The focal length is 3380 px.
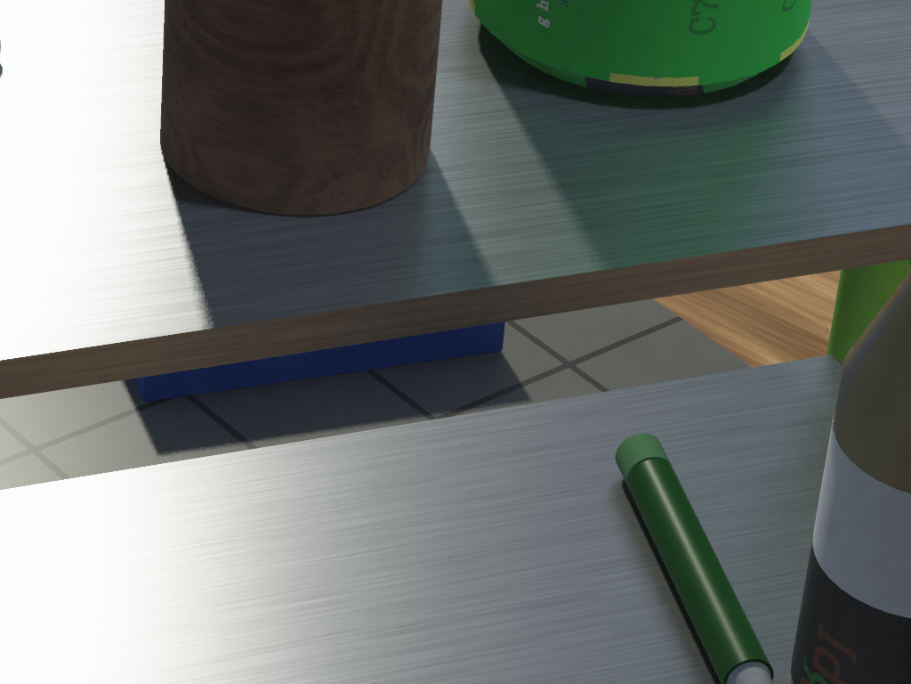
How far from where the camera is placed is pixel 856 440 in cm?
76.9

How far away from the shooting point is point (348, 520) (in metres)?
0.885

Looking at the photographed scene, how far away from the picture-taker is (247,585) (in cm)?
85.9

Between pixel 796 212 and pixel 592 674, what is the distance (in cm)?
20.2

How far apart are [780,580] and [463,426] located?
4.02 inches

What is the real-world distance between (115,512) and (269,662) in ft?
0.234

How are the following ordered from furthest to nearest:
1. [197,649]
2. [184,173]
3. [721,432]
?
1. [721,432]
2. [197,649]
3. [184,173]

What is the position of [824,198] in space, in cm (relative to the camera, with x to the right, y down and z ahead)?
(7.4, -2.9, 67.9)

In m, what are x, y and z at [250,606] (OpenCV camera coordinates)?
(-0.052, 0.067, 0.853)

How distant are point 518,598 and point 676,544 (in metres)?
0.043

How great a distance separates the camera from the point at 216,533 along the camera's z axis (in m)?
0.876

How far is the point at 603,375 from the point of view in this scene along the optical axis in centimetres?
96.6

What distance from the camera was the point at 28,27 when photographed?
2.335 ft

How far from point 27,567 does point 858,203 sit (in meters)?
0.275

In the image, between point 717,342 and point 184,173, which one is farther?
point 717,342

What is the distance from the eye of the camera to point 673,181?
68.0 centimetres

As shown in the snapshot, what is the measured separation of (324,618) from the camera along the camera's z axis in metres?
0.851

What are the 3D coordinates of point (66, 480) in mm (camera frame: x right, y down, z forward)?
(-103, 36, 890)

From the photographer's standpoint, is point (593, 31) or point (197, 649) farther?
point (197, 649)

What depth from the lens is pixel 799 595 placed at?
2.867 feet

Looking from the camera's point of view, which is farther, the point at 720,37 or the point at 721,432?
the point at 721,432

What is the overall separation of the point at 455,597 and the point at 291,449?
7.4cm

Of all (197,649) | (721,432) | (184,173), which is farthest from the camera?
(721,432)
